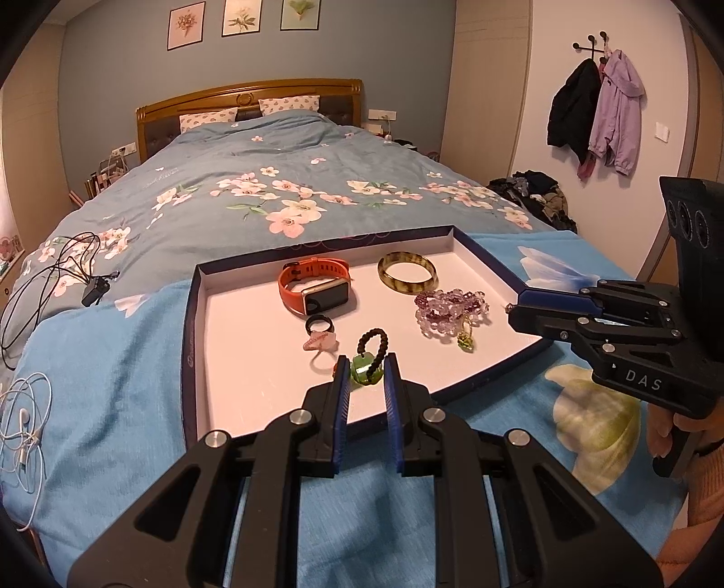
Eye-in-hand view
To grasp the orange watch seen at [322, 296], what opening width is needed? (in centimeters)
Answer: 6.2
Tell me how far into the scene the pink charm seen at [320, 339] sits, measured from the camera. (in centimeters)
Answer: 20.8
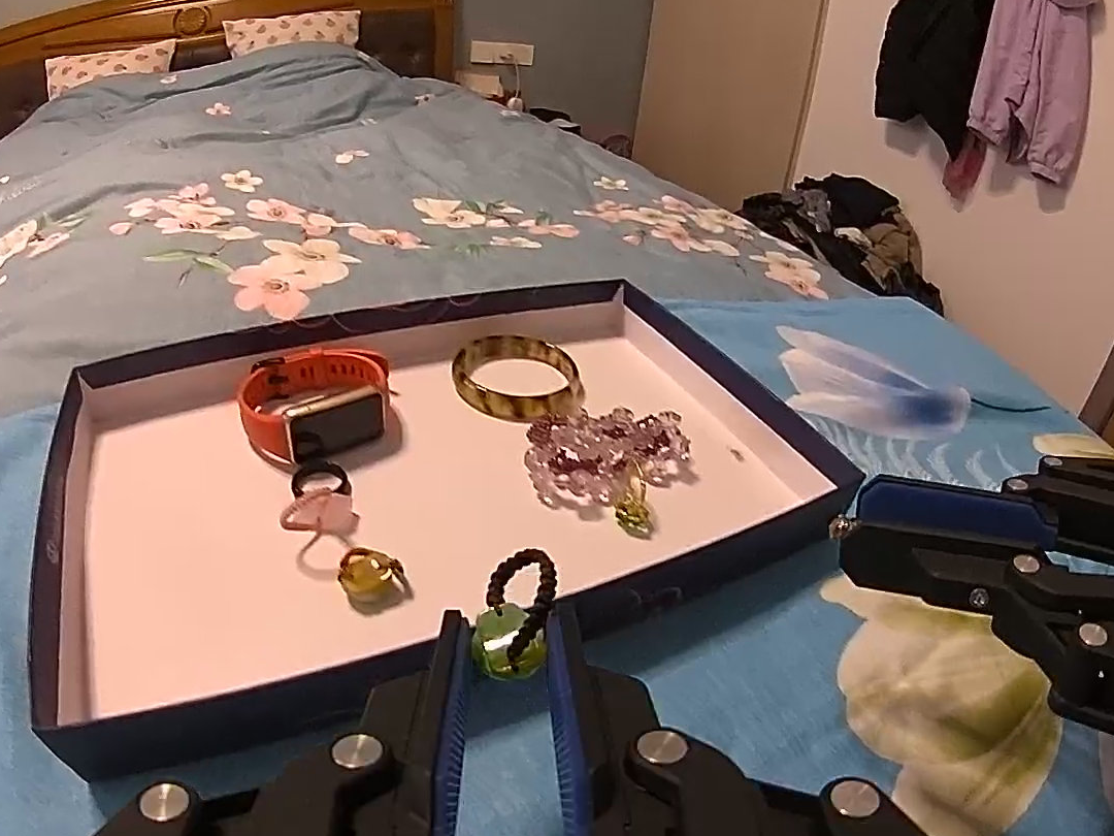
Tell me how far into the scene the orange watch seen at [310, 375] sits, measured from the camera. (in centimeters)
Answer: 28.4
